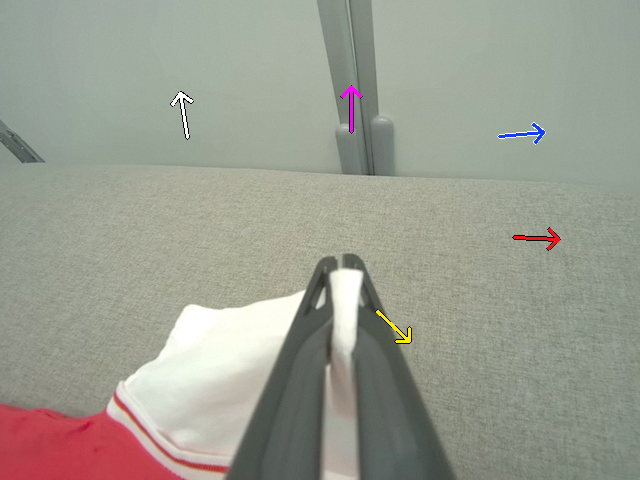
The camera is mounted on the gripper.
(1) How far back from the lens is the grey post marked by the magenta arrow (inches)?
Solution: 20.1 inches
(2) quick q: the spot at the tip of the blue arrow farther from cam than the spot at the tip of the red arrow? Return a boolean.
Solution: True
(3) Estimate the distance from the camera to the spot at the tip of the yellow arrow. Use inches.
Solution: 7.4 inches
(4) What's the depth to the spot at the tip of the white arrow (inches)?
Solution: 24.0 inches
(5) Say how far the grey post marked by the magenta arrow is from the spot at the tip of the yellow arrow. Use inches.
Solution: 17.3 inches
